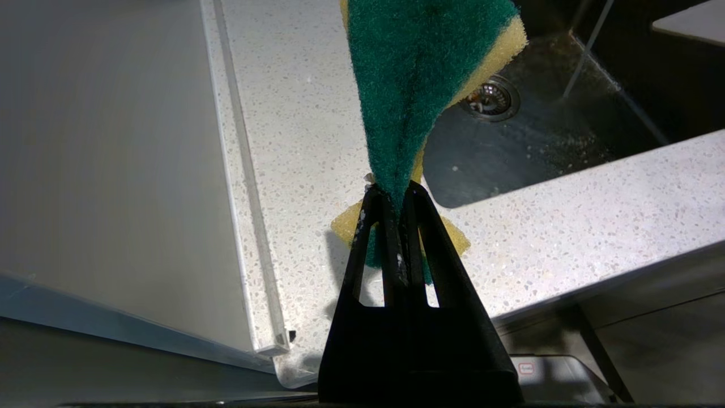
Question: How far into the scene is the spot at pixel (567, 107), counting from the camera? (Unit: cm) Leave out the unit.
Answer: 61.6

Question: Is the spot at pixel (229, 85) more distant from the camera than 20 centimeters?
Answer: yes

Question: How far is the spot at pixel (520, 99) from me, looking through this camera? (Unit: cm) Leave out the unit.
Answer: 62.0

